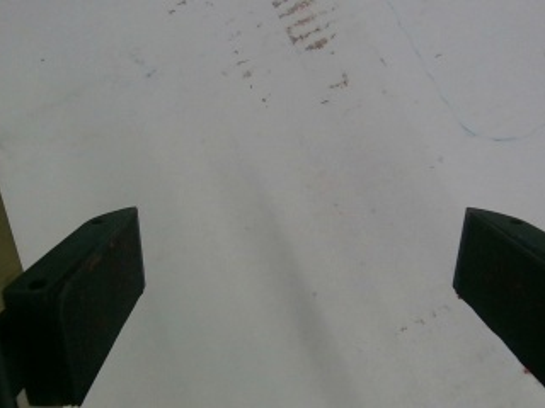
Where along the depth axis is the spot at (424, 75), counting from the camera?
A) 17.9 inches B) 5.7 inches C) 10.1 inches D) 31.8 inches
C)

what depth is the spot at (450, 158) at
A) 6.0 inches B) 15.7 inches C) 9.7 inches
C)

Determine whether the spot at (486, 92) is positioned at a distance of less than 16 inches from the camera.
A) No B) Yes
B)

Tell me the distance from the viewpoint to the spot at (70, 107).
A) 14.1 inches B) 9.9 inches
B)

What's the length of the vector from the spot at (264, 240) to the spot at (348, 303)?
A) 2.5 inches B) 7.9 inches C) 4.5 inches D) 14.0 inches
A)

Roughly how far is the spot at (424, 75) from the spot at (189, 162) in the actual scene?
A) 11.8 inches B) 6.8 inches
B)

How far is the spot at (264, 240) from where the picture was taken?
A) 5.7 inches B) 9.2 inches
B)

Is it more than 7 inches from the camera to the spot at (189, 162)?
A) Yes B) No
A)

